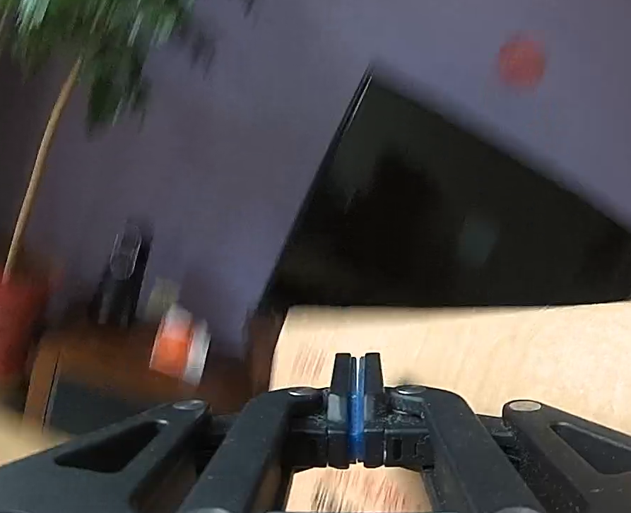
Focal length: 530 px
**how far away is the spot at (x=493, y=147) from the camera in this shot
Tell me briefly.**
1.23 m or so.

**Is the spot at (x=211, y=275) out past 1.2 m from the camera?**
Yes

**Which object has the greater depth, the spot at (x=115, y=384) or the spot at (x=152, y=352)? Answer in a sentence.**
The spot at (x=152, y=352), it's more distant.

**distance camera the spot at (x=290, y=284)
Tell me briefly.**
Approximately 1.24 m.

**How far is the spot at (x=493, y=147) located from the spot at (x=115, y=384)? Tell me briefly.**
About 1.04 m, straight-line.

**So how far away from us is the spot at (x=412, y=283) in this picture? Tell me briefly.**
1.29 m or so.

